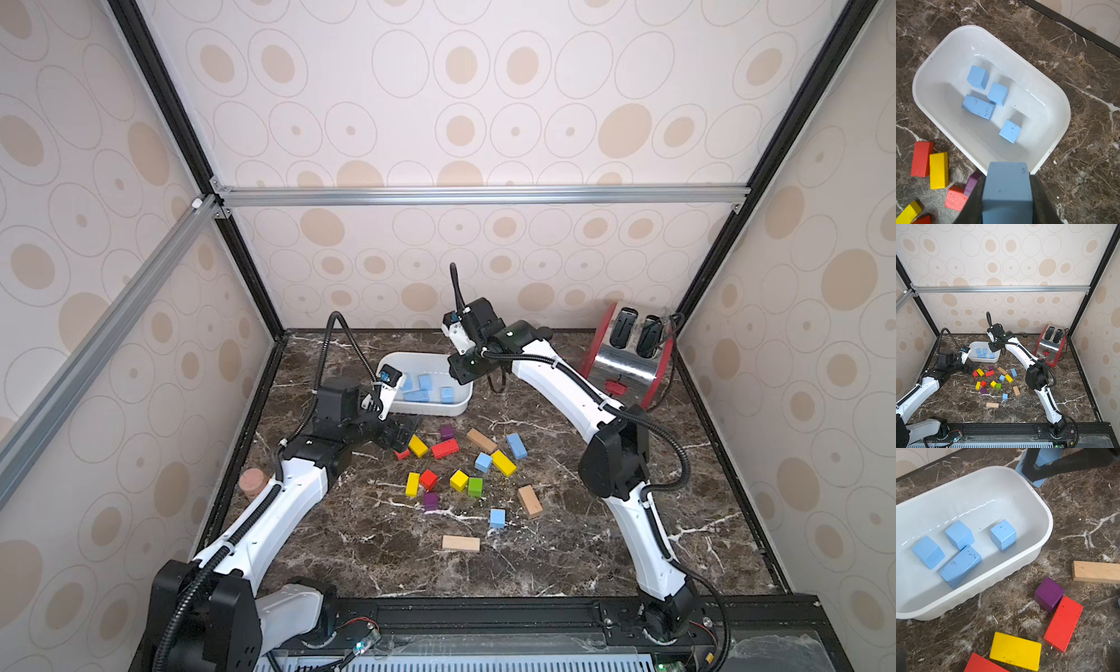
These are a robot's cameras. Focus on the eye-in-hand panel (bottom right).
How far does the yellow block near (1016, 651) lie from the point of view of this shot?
Around 24.6 centimeters.
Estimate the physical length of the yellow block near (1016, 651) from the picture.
Around 5.9 centimeters.
